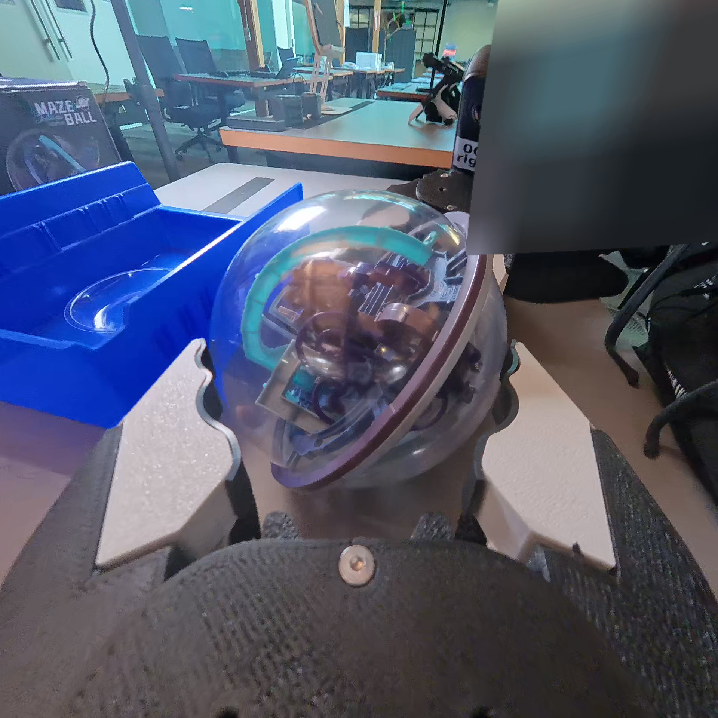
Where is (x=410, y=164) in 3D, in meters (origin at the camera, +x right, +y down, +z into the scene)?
(0.124, -0.466, 0.721)

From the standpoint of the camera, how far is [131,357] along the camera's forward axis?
0.169 meters

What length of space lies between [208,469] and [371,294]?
80mm

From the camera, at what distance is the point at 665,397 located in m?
0.259

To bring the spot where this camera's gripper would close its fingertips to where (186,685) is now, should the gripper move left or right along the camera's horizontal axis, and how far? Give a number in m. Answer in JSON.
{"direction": "left", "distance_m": 0.022}

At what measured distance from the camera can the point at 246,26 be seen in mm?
4022

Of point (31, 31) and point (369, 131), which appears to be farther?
point (31, 31)

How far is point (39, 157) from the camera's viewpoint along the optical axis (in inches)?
12.67

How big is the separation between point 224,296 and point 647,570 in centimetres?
14.9

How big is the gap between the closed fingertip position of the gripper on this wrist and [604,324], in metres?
0.331

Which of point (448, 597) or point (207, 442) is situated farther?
point (207, 442)

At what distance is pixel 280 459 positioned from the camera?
120mm

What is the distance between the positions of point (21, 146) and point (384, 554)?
1.630 feet

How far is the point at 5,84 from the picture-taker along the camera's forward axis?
298mm

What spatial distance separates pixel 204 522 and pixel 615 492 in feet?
0.289

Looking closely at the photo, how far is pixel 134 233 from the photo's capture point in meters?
0.363

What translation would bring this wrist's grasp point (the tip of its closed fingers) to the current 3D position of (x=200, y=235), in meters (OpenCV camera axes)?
(-0.209, -0.149, 0.244)

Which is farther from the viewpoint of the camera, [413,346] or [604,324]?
[604,324]

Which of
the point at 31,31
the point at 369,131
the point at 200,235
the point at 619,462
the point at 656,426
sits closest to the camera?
the point at 619,462

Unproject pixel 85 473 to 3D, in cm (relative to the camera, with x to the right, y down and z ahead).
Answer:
(-6.2, 2.6, 6.9)

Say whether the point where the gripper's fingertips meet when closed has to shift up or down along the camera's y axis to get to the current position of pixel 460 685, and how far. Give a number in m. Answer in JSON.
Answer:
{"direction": "down", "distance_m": 0.056}

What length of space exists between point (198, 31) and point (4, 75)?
8.430ft

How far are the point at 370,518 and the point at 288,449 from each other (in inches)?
3.83

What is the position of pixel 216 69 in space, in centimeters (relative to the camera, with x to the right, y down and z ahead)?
(-190.1, -386.4, 402.4)

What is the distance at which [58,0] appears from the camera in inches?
136.32

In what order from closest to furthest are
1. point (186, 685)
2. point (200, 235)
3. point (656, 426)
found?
point (186, 685) < point (656, 426) < point (200, 235)

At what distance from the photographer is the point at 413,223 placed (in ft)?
0.428
